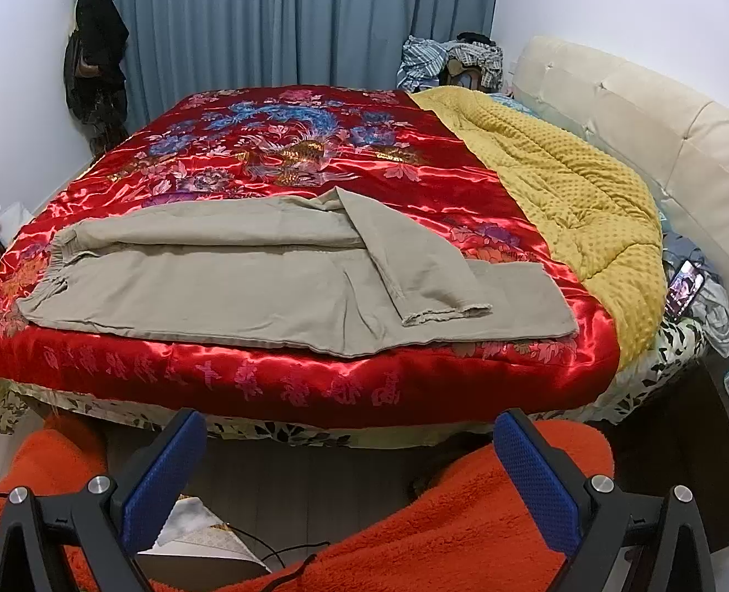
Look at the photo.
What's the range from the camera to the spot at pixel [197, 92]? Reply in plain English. The range from the camera to the spot at pixel [197, 92] is 2208 millimetres.
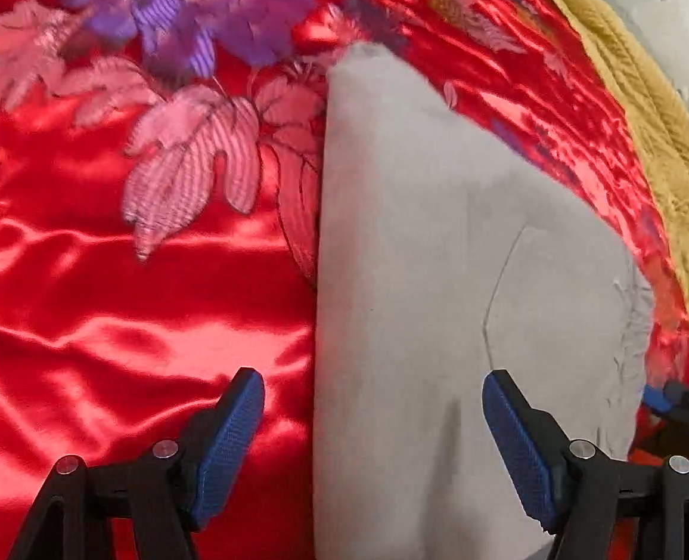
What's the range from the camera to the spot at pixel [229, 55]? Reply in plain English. The range from the camera to the spot at pixel [229, 55] is 156 millimetres.
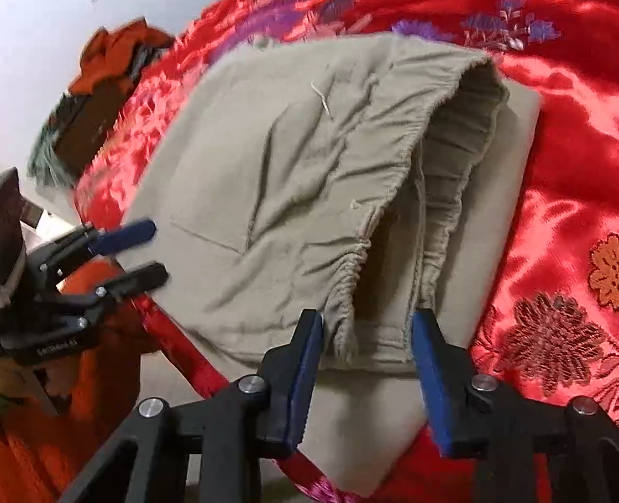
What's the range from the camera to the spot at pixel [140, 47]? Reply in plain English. The range from the camera to the spot at pixel [140, 47] is 1632 millimetres.
